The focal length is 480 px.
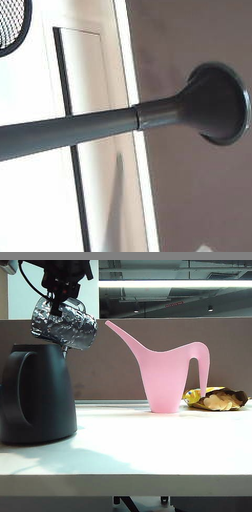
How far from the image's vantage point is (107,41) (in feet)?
2.103

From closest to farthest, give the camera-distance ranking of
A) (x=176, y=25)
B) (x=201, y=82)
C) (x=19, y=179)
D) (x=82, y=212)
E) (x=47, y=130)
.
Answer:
(x=47, y=130)
(x=201, y=82)
(x=19, y=179)
(x=82, y=212)
(x=176, y=25)

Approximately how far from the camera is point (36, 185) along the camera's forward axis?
48.5 centimetres

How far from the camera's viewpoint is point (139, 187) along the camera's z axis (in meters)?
0.664

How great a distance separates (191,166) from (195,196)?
40 mm

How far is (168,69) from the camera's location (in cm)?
63.5

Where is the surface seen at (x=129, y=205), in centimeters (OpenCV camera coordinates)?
(0.5, 10.3, 63.2)

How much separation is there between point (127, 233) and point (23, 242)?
0.188 meters

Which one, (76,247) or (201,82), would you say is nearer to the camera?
(201,82)

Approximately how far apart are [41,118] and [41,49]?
73 millimetres

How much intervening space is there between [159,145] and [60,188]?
0.176 metres

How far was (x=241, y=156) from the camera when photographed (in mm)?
592

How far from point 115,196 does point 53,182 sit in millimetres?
118

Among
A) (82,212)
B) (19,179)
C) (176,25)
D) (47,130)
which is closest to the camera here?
(47,130)

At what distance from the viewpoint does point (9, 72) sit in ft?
1.561

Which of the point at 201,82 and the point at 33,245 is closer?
the point at 201,82

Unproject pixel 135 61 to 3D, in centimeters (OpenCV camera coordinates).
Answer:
(1.3, -8.8, 65.8)

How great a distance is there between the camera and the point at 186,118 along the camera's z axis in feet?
1.008

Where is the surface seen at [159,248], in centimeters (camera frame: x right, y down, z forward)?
(4.7, 16.7, 66.1)

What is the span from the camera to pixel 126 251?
24.11 inches

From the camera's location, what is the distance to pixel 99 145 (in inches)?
23.16

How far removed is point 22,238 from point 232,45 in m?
0.328

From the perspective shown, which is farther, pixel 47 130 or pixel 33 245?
pixel 33 245
